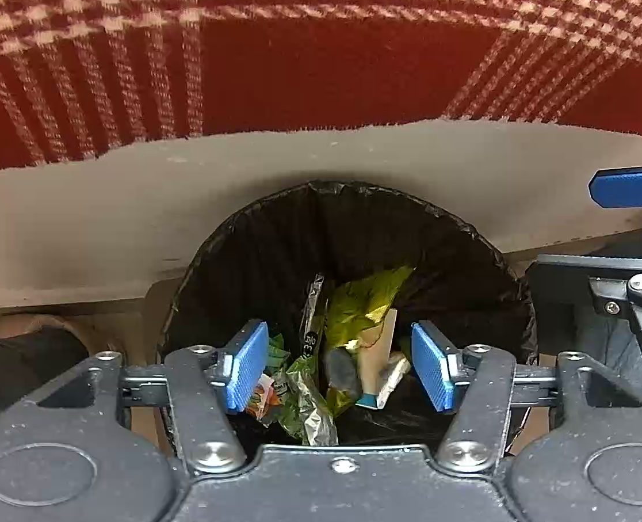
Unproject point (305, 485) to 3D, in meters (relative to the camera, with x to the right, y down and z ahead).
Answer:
(-0.003, 0.033, 0.056)

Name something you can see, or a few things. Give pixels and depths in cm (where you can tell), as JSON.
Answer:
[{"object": "crinkled clear-and-green wrapper", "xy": [308, 403]}, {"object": "black-lined bin", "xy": [253, 266], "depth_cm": 35.2}]

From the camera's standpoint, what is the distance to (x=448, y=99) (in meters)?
0.198

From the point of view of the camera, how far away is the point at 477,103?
0.671ft

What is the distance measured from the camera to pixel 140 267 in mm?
496

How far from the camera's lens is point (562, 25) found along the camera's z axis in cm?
14.7

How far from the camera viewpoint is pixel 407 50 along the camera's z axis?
0.157 metres

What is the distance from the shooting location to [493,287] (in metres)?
0.376

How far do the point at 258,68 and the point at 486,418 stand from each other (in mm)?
144

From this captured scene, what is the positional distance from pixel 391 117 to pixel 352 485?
0.184 metres

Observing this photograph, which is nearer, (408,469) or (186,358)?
(408,469)

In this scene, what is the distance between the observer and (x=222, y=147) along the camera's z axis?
0.292 meters

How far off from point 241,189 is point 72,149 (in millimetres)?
190

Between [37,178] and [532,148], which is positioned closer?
[37,178]

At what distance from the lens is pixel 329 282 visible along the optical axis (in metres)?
0.430

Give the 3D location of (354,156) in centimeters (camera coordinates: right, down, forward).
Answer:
(2.6, -8.2, 32.9)

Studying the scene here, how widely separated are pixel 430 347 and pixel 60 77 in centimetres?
16.0
